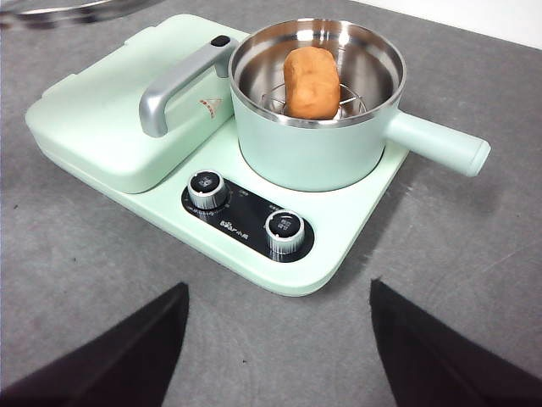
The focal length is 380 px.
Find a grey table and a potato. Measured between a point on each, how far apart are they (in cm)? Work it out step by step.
Grey table: pixel (474, 281), depth ≈ 36.4 cm
Potato: pixel (312, 82), depth ≈ 33.4 cm
Offset across the image ≈ 23.7 cm
Depth offset = 36.4 − 33.4 = 3.0 cm
Distance = √(offset across the image² + depth offset²) = √(23.7² + 3.0²) = 23.9 cm
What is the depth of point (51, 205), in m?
0.428
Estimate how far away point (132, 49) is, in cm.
45.9
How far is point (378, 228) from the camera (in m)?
0.402
